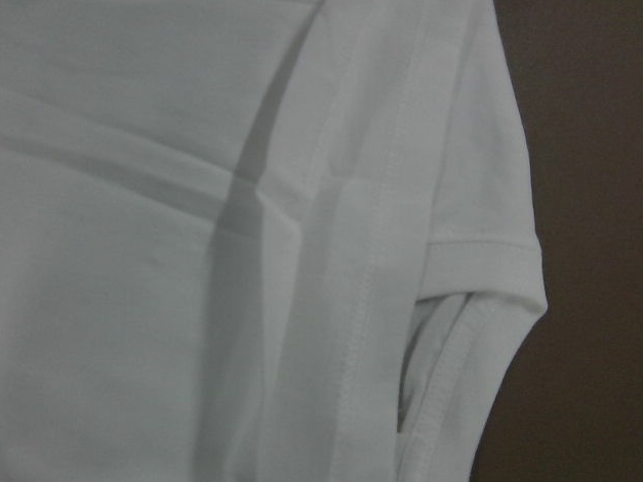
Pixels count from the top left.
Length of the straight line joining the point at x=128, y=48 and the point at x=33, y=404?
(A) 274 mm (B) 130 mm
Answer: (B)
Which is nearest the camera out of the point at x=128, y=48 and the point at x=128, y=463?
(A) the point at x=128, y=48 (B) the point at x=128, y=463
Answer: (B)
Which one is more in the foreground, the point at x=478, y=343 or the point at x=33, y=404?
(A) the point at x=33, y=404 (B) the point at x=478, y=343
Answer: (A)
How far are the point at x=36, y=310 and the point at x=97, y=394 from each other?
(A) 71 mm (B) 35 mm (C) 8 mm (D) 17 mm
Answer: (B)
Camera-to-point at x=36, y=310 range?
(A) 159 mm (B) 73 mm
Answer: (A)
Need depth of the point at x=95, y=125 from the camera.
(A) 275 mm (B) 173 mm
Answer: (B)
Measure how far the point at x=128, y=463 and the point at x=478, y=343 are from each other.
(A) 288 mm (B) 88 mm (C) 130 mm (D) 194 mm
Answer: (C)
